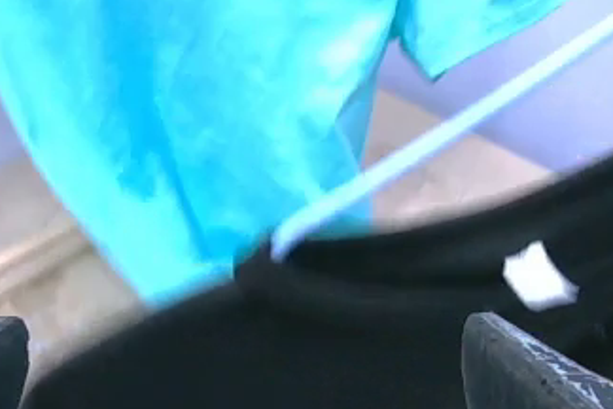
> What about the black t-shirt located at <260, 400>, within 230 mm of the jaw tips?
Yes.
